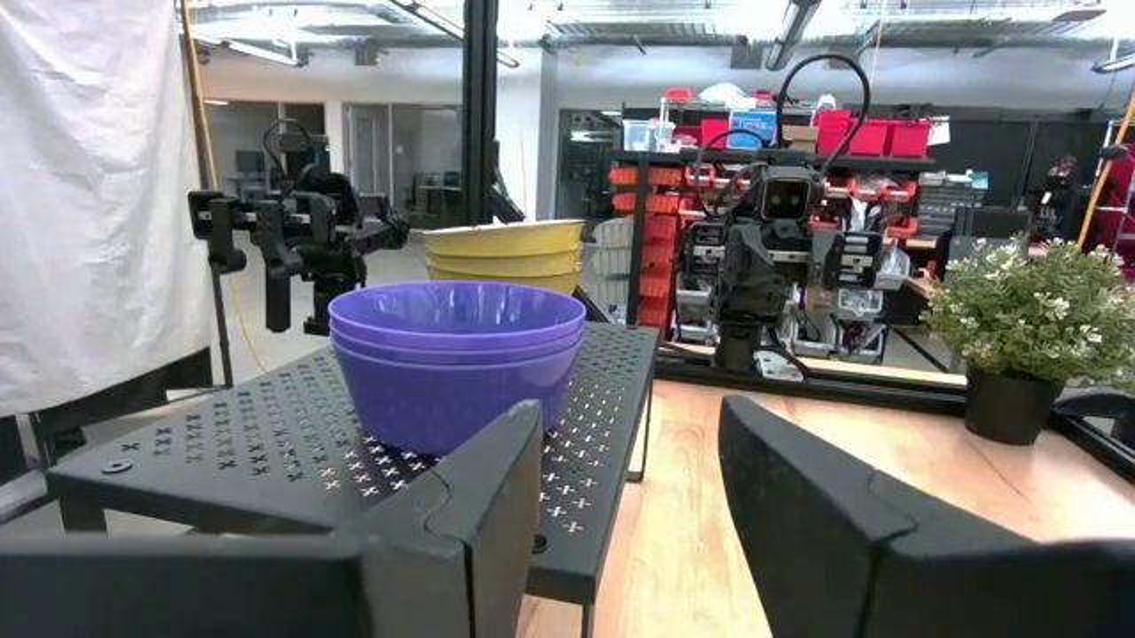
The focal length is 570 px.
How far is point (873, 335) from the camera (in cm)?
227.2
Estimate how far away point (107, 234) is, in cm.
228.8
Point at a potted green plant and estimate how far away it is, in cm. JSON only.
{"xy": [1034, 312], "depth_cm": 54.8}
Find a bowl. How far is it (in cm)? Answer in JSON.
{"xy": [428, 406], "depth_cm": 23.9}
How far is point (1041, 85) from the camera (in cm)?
446.0
